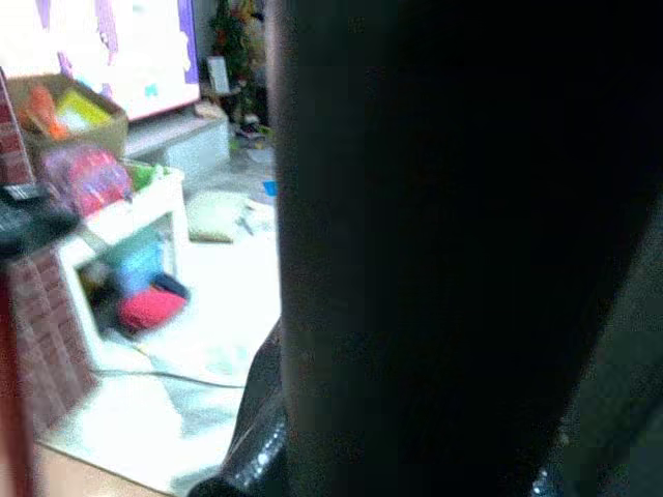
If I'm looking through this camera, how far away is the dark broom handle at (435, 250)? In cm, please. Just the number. 5.3
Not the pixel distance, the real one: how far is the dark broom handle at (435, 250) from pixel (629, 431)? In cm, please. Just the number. 57.5
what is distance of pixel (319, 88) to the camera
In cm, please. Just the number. 5.0
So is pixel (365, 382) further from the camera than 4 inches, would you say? no
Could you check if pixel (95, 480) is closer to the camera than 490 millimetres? no
